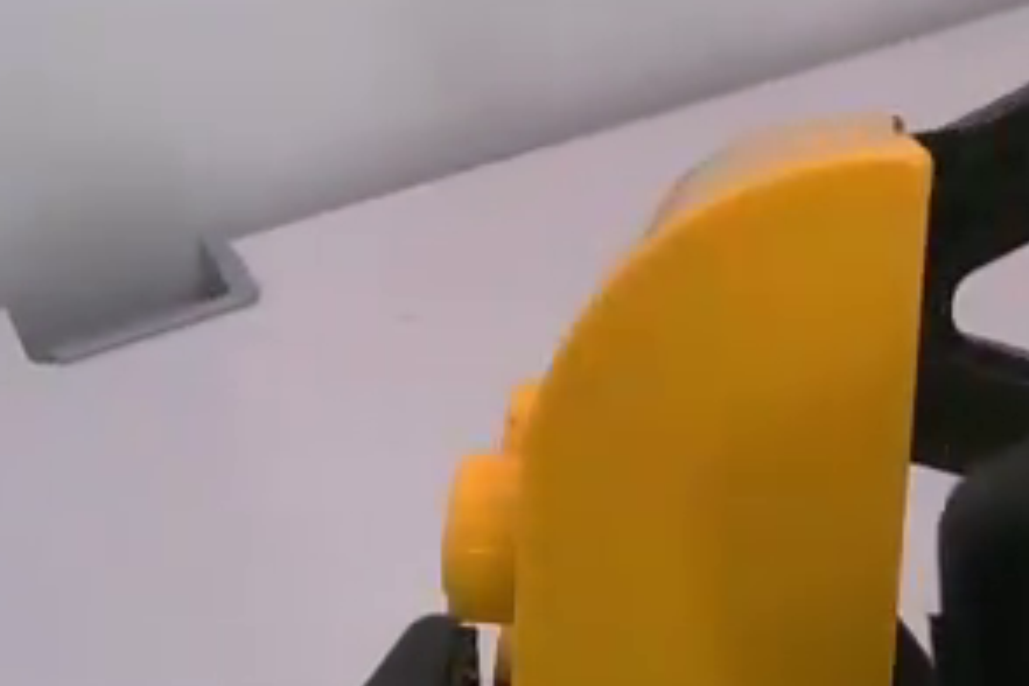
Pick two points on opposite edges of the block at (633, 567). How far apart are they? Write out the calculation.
True span ≈ 2.4 cm
Opposite edges: (447, 553), (897, 587)
Span in the image = √((897 - 447)² + (587 - 553)²) = 451 px
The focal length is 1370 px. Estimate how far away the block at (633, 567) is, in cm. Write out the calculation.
Depth = focal length · true span / span in the image = 1370 · 2.4 / 451 = 7.3 cm
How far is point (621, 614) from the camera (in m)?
0.067
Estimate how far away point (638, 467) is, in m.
0.066
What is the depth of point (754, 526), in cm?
6.7
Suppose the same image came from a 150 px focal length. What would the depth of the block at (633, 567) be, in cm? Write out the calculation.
Depth = focal length · true span / span in the image = 150 · 2.4 / 451 = 0.8 cm
